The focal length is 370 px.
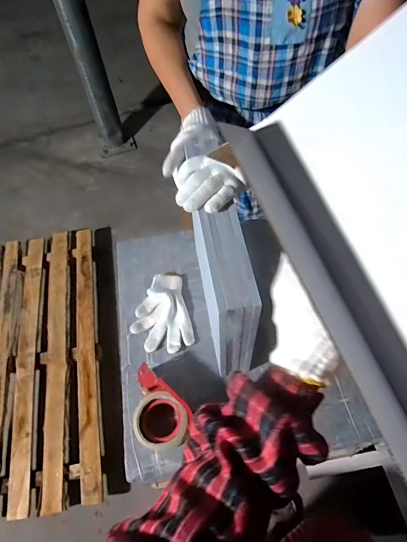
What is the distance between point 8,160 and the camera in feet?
5.969

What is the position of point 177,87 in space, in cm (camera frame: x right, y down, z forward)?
(-5.0, -35.2, 69.8)

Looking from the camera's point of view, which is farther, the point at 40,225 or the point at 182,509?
the point at 40,225

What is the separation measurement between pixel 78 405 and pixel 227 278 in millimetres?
946

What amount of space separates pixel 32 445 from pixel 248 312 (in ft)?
3.393

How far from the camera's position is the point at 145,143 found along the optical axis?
1.895 metres

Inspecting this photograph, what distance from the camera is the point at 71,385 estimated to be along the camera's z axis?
1.233 metres

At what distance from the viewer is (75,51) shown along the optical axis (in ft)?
4.697

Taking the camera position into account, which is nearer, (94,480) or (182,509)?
(182,509)

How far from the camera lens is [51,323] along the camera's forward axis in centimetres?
132.8

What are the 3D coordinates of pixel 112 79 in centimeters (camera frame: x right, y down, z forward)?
(-51.3, -108.1, 205.6)

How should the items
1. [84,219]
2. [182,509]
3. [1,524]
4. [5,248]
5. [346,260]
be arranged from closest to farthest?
[182,509], [346,260], [1,524], [5,248], [84,219]

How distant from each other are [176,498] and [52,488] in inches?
40.12

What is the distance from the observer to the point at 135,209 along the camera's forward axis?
166.1 centimetres

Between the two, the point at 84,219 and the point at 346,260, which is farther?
the point at 84,219

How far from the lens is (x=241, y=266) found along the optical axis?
47.0 centimetres

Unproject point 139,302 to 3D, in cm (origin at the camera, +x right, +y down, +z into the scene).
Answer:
(-13.5, 6.6, 77.0)

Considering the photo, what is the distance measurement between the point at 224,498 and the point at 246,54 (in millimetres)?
602

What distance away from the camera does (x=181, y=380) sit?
27.78 inches

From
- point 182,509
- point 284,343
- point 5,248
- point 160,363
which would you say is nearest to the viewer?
point 182,509

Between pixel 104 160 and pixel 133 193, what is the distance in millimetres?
291

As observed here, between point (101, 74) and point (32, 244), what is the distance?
2.548 ft

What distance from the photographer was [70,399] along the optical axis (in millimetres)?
1212
